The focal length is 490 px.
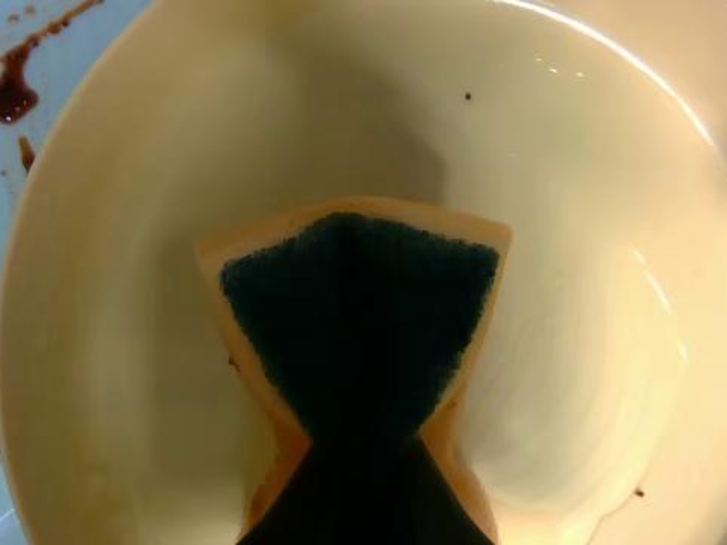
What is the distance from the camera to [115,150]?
0.341 feet

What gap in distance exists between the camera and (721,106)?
0.123 m

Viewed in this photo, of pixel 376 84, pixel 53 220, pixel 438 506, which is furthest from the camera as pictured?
pixel 376 84

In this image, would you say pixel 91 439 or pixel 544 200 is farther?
pixel 544 200

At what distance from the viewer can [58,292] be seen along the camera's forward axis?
100 mm

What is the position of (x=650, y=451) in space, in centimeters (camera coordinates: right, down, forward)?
(7.5, 4.7, 12.6)

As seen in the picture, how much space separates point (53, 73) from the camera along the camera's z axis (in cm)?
12.4

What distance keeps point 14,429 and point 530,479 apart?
115 millimetres

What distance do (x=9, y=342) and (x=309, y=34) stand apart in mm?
93

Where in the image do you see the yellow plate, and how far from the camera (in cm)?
(605, 305), 13.1 cm

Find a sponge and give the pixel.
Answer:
(362, 324)

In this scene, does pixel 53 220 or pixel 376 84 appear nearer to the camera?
pixel 53 220

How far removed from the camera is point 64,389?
101 millimetres

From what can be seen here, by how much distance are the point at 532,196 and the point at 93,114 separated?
0.105m

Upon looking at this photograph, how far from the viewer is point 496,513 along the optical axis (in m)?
0.121

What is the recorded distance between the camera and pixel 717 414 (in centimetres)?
12.7

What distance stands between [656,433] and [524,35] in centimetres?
10.8

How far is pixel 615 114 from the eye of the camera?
0.128m

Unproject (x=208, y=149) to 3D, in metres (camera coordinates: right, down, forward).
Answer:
(-0.036, -0.029, 0.114)
